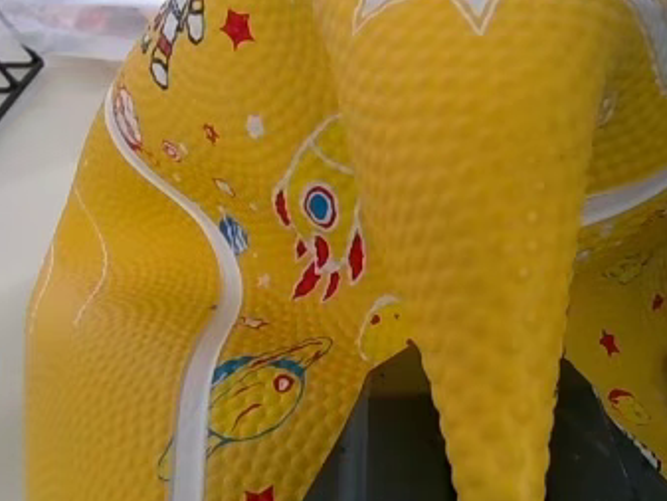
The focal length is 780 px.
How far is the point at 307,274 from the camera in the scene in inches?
4.51

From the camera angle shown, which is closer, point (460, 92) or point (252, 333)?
point (460, 92)

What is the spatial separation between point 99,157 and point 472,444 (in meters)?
0.102

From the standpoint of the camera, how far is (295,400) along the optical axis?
0.102 m

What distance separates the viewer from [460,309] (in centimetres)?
6.1

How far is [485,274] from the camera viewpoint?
61mm

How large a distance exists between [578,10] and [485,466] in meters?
0.040

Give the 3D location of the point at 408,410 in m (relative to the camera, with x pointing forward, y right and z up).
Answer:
(0.070, 0.007, -0.014)

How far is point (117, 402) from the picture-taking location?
0.118 m

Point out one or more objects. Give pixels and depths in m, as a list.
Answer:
- ball [446,111]: 0.064 m

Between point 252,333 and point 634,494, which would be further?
point 252,333

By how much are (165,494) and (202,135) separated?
5.1 cm

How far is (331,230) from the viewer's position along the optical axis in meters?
0.109

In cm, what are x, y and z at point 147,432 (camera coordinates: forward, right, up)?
(11.0, -2.6, -2.5)

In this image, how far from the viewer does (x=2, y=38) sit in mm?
414

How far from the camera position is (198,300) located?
0.125m

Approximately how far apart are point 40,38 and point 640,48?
0.373 meters

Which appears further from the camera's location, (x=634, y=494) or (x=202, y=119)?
(x=202, y=119)
